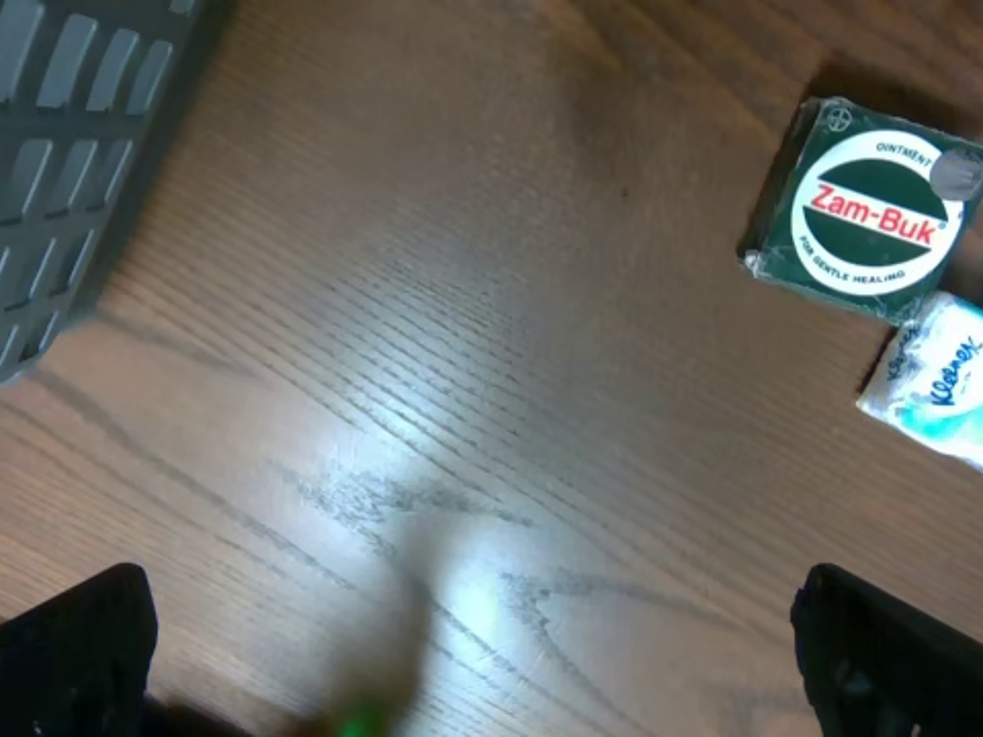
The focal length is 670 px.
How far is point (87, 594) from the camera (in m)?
0.084
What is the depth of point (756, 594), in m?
0.297
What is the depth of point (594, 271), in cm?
27.0
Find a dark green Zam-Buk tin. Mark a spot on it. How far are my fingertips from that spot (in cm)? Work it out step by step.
Where the fingertips would meet: at (460, 605), depth ≈ 9.5 cm
Dark green Zam-Buk tin: at (869, 203), depth ≈ 22.7 cm
Ahead = object depth - fingertip depth = 22.7 - 9.5 = 13.2 cm
Right of the fingertips ≈ 14.0 cm
Down from the fingertips ≈ -9.1 cm
Total distance = √(ahead² + right² + down²) = √(13.2² + 14.0² + (-9.1)²) = 21.3 cm
